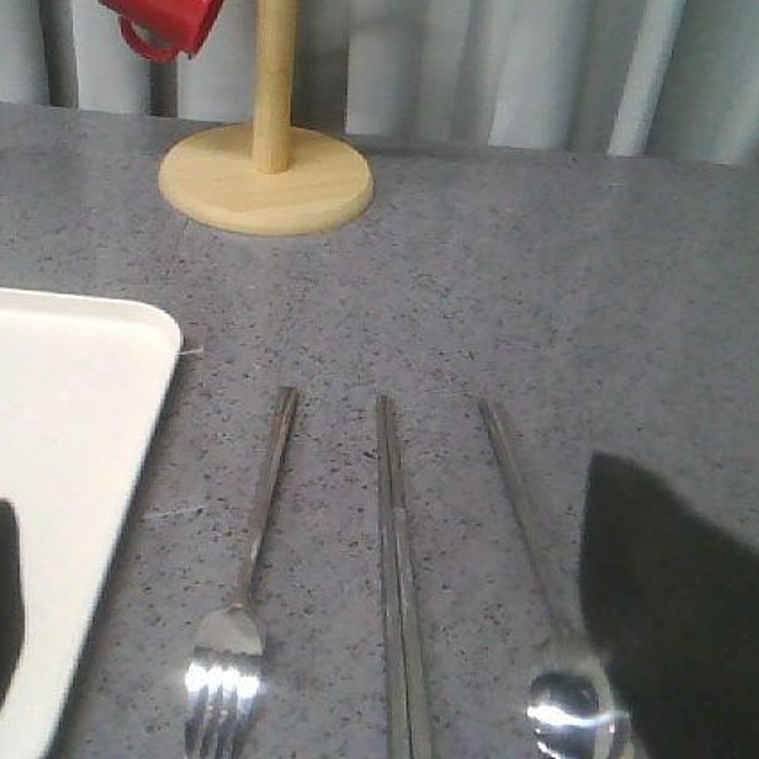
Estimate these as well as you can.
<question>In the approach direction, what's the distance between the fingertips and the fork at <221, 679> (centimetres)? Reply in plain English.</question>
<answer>Depth-wise, along the approach, the fork at <221, 679> lies in front of the fingers by 14.1 centimetres.</answer>
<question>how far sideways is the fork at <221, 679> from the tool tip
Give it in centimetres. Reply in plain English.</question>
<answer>The left-right offset of the fork at <221, 679> with respect to the end effector is 2.8 centimetres left.</answer>
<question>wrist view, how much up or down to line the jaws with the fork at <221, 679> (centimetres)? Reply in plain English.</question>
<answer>Viewed through the wrist-mounted camera, the fork at <221, 679> is displaced vertically from the gripper's boresight by 15.4 centimetres down.</answer>
